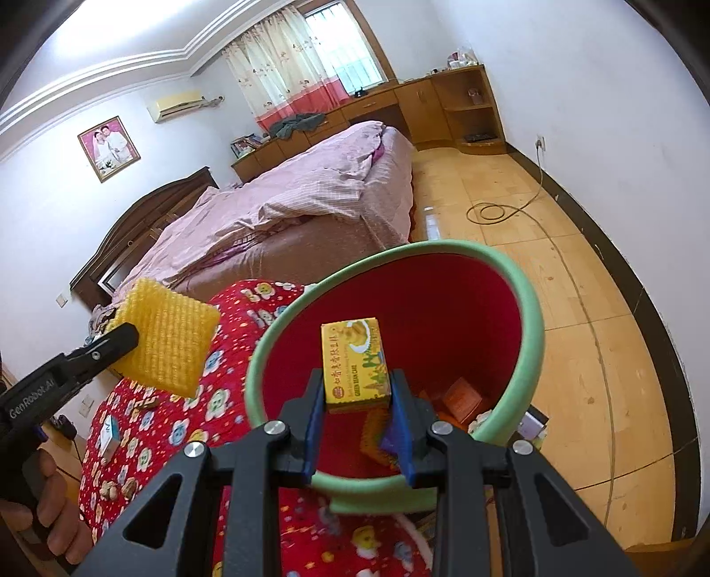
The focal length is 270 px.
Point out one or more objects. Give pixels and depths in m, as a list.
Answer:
- bin [528,319]: 0.141 m
- yellow box [355,361]: 0.113 m

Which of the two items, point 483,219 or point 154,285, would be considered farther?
point 483,219

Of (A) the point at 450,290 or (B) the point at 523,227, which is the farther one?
(B) the point at 523,227

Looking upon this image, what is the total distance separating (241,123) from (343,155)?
10.025ft

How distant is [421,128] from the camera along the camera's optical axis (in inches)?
92.10

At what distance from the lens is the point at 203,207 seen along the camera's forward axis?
219.9 cm

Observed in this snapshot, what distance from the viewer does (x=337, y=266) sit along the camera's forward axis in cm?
86.1

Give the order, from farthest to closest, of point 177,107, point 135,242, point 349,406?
point 177,107 → point 135,242 → point 349,406

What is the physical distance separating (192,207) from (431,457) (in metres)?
3.013

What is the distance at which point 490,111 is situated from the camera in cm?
164.8

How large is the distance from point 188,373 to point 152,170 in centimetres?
309.1

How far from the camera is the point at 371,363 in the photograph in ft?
0.368

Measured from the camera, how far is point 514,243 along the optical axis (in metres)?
1.034

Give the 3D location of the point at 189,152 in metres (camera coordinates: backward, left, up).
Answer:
(-2.417, 2.002, 1.878)

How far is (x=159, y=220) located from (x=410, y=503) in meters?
2.877

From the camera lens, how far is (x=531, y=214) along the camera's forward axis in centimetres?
111.6

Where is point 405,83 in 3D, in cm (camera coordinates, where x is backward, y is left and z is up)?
(-202.3, -49.8, 227.8)

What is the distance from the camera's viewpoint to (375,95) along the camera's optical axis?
87.99 inches
